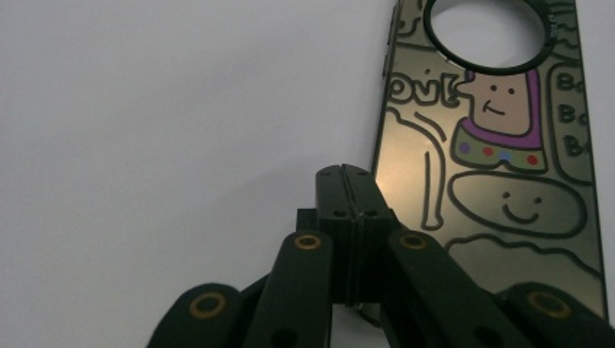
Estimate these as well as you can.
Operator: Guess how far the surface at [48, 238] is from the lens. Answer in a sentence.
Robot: The surface at [48, 238] appears at a camera distance of 0.115 m.
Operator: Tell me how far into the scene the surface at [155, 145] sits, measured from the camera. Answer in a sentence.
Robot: The photo places the surface at [155, 145] at a depth of 0.128 m.
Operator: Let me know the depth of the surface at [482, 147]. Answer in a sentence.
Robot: From the lens, the surface at [482, 147] is about 0.114 m away.
